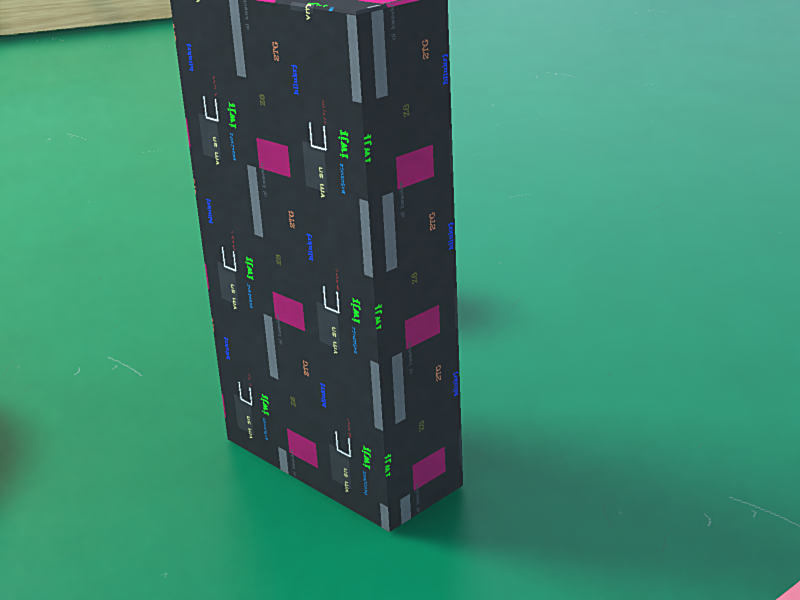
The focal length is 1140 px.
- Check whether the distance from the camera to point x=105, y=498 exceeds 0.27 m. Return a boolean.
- True
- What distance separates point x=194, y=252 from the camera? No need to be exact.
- Point x=194, y=252 sits about 0.61 m away.
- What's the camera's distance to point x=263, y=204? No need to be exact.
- Approximately 0.36 m.
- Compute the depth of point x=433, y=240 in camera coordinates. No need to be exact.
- Roughly 0.35 m.
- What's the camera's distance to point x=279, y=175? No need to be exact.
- 0.35 m from the camera.
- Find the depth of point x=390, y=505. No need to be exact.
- Approximately 0.37 m.
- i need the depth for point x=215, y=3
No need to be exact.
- Somewhere near 0.35 m.
